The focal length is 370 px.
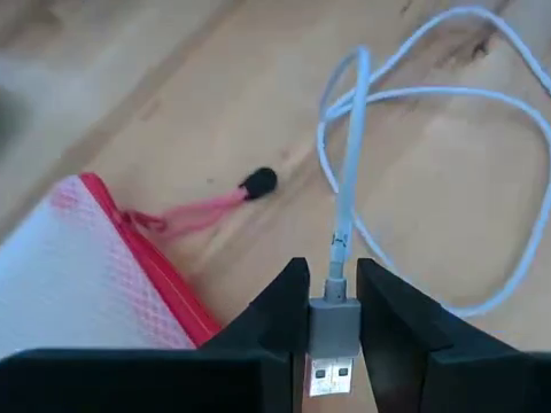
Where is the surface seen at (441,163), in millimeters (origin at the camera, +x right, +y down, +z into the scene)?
(82, -21, 180)

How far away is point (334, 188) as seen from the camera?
184 millimetres

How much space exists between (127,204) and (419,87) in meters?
0.166

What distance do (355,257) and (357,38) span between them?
12.3 centimetres

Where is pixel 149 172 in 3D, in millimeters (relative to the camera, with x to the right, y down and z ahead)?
(-69, -18, 205)

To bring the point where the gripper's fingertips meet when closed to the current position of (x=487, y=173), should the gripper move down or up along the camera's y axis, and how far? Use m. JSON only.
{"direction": "up", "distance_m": 0.036}

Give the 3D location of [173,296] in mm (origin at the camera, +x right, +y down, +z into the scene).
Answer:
(-42, 38, 156)

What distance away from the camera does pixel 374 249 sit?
0.174m

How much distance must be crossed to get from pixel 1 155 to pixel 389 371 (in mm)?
251

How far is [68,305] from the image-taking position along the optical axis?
167 millimetres

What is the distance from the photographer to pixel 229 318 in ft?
0.581

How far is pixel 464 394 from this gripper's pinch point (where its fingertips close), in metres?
0.067

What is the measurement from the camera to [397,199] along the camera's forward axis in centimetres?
17.9

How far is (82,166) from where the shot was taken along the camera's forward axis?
214 mm

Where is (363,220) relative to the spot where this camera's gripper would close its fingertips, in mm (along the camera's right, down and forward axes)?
(29, -13, 70)

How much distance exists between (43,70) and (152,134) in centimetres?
9.3

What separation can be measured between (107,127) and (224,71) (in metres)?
0.075

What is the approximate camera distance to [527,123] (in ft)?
0.585

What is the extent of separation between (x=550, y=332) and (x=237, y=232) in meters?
0.147

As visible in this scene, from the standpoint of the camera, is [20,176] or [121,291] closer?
[121,291]

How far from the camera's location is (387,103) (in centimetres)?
19.3

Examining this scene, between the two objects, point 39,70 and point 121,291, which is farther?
point 39,70

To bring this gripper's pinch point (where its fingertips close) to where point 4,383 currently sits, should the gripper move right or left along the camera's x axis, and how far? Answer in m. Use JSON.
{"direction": "left", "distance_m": 0.039}

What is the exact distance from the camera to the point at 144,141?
0.211 metres
